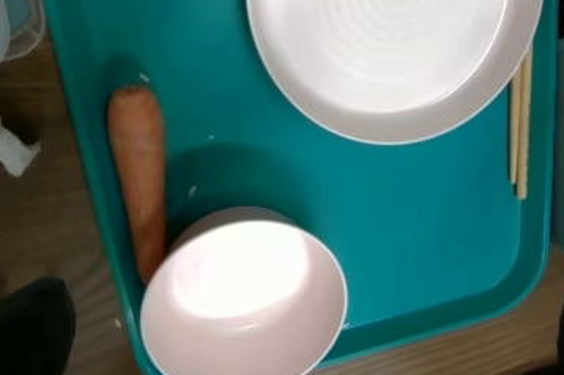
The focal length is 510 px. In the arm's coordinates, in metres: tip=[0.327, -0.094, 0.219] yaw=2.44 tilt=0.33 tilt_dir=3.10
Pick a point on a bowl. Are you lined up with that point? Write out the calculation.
Bowl: pixel (244, 304)
Spot straight below the gripper: (218, 87)
Error right in the image ≈ 0.011 m
Error up in the image ≈ -0.144 m
Image right, in the arm's axes = (cos(yaw), sin(yaw)) = (cos(2.44), sin(2.44)) = (-0.764, 0.645)
Image up, in the arm's axes = (-sin(yaw), cos(yaw)) = (-0.645, -0.764)
Move = error right × image right + error up × image up = 0.011 × (-0.764, 0.645) + (-0.144) × (-0.645, -0.764) = (0.084, 0.117) m
Target = tip + move = (0.327, -0.094) + (0.084, 0.117) = (0.411, 0.023) m
Distance to move = √(0.084² + 0.117²) = 0.144 m
Lined up (within 0.02 m)? 0.144 ≥ 0.02, so no
